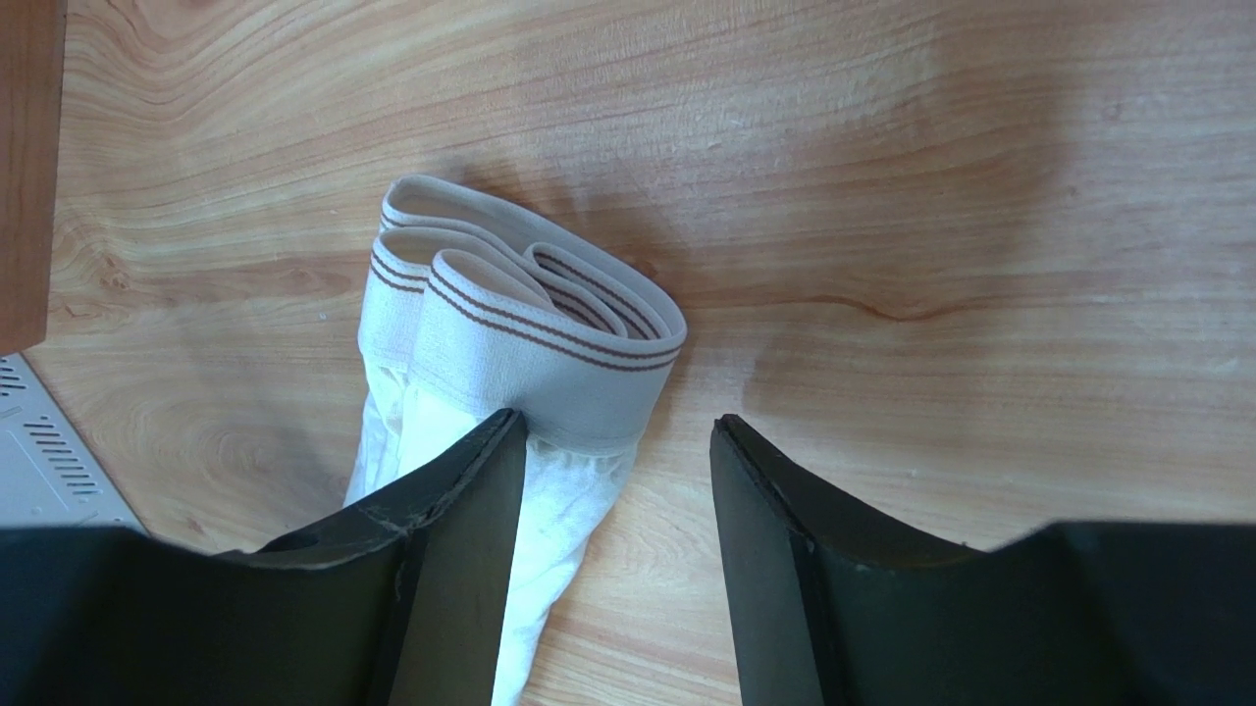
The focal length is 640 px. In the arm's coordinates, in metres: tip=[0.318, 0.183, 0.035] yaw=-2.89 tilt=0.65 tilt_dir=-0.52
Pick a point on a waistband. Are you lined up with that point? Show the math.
Waistband: at (530, 331)
Going straight down, the gripper lands at: (617, 423)
Error right in the picture ~ -0.014 m
Error up in the picture ~ 0.025 m
Picture right, in the arm's axes = (cos(yaw), sin(yaw)) = (cos(-2.89), sin(-2.89)) = (-0.969, -0.249)
Picture up, in the arm's axes = (-sin(yaw), cos(yaw)) = (0.249, -0.969)
Move = error right * picture right + error up * picture up = -0.014 * (-0.969, -0.249) + 0.025 * (0.249, -0.969) = (0.020, -0.021) m
Goal = tip + move = (0.318, 0.183) + (0.020, -0.021) = (0.338, 0.162) m
Distance to move = sqrt(0.020**2 + (-0.021)**2) = 0.029 m
Lined up (within 0.02 m)? 0.029 >= 0.02, so no
